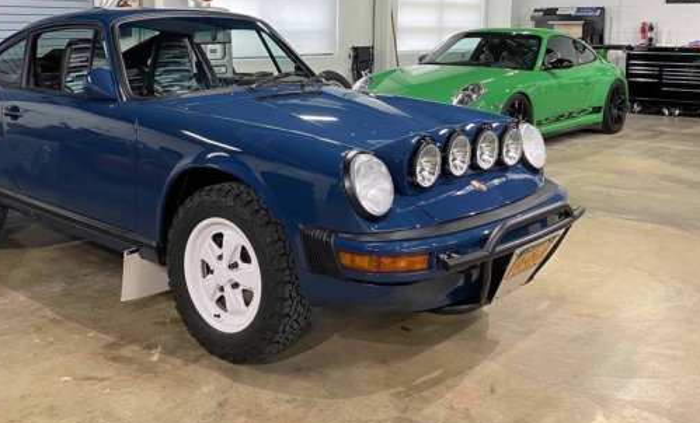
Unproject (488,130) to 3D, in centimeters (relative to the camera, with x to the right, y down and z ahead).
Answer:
(51, -30, 277)

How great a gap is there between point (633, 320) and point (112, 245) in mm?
2195

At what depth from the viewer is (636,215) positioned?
4984mm

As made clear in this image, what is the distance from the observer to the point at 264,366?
272 centimetres

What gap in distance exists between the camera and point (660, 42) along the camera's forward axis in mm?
11785

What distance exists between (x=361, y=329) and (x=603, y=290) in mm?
1253

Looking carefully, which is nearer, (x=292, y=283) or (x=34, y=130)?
(x=292, y=283)

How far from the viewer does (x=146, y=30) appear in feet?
10.7

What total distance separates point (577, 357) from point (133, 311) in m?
1.81

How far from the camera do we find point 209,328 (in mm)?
2722

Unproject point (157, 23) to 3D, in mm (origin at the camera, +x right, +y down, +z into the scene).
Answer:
(-849, -833, 3275)

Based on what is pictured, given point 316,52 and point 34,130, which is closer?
point 34,130

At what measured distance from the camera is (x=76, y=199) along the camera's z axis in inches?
126

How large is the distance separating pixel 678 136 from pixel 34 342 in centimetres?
779

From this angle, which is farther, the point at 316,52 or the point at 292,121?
the point at 316,52

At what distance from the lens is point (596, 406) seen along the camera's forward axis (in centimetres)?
249

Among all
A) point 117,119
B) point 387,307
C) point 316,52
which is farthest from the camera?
point 316,52

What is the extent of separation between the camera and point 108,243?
310 cm

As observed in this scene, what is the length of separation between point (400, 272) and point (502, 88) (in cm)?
481

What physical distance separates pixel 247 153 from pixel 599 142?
6504 mm

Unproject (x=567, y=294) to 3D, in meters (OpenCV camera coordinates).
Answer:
(1.00, 0.38, 3.52)

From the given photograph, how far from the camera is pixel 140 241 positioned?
2.93 m

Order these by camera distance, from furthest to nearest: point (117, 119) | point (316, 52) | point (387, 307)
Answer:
point (316, 52), point (117, 119), point (387, 307)
